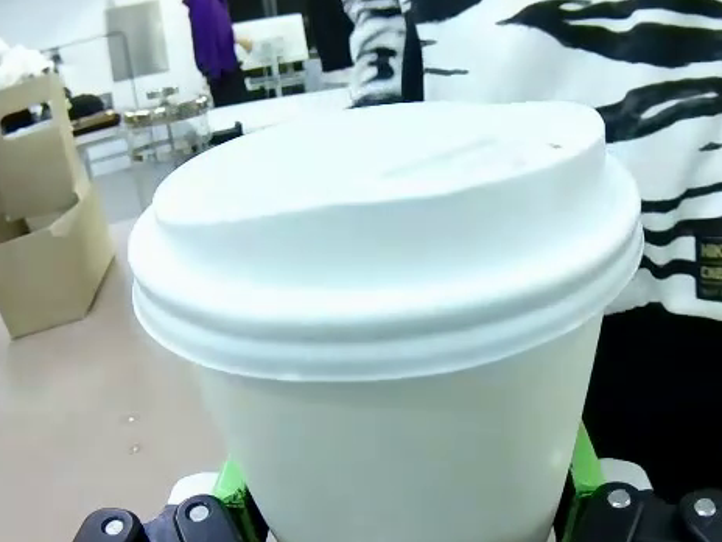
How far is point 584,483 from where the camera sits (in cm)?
10.2

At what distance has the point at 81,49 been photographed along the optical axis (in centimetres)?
530.6

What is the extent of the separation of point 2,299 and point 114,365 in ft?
0.494

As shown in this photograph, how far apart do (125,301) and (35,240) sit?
0.106 metres

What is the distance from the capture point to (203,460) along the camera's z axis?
298mm

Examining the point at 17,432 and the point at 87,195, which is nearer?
the point at 17,432

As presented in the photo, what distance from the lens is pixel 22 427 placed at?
0.337 meters

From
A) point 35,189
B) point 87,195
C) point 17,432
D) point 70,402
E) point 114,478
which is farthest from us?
point 87,195

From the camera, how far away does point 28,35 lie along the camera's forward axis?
4.984 m

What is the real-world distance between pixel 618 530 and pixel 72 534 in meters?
0.272

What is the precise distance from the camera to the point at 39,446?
317 millimetres

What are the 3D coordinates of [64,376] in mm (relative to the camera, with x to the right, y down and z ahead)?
(-231, 81, 395)

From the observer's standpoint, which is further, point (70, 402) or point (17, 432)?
point (70, 402)

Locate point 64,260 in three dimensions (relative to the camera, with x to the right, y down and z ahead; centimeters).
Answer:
(-26.4, -0.9, 45.7)

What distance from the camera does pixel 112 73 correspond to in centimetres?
555.8

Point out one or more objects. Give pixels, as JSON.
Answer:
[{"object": "carrier", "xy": [31, 223]}, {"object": "cup", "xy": [392, 340]}]

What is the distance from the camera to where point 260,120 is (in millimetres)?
1512

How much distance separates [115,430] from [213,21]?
402.7 centimetres
